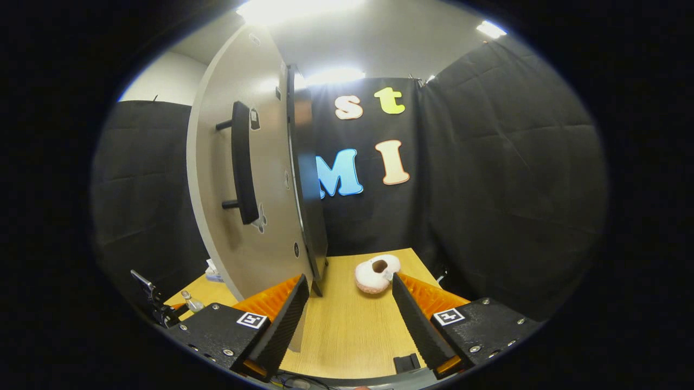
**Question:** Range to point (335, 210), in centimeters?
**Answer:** 99.8cm, roughly.

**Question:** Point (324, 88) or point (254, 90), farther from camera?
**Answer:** My answer is point (324, 88).

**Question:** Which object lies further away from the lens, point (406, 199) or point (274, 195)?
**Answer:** Farther: point (406, 199)

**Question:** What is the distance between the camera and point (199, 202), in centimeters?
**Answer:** It's roughly 11.3cm from the lens.

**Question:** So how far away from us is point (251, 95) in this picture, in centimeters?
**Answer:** Roughly 19.8cm.

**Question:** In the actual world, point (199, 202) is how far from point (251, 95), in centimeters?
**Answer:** My estimate is 21.1cm.

